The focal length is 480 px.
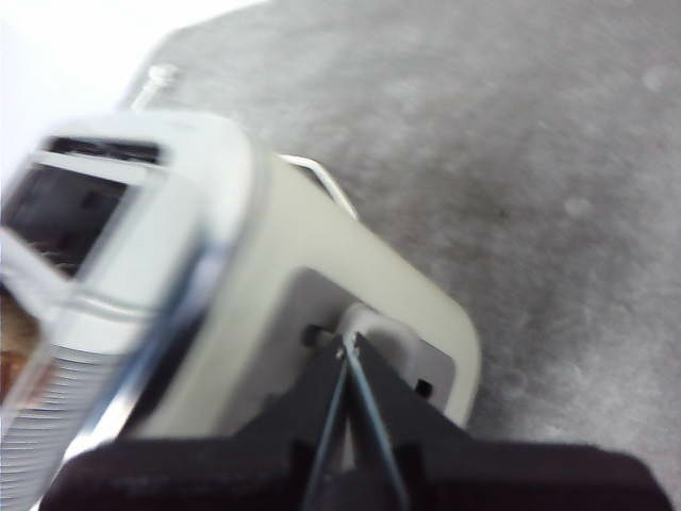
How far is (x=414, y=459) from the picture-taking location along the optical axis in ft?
0.205

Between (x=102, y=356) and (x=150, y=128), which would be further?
(x=150, y=128)

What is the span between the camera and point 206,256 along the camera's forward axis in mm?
123

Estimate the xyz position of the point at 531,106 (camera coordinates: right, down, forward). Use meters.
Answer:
(0.115, -0.093, 0.305)

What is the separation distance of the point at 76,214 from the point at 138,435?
7.31 inches

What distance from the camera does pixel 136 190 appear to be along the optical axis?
157 millimetres

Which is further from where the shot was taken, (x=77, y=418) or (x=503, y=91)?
(x=503, y=91)

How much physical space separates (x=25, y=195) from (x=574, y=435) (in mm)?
290

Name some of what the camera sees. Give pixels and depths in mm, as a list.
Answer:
- lever (367, 320): 142 mm

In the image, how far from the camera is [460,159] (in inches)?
12.68

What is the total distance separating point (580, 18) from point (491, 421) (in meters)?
0.261

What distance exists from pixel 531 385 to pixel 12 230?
267 mm

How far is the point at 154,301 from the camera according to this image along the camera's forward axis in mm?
122

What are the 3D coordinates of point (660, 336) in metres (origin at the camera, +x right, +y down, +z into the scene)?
(0.135, 0.036, 0.209)

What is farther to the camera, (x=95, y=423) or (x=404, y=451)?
(x=95, y=423)

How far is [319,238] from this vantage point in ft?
0.489

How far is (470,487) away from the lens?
0.053 meters

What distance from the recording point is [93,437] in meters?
0.111
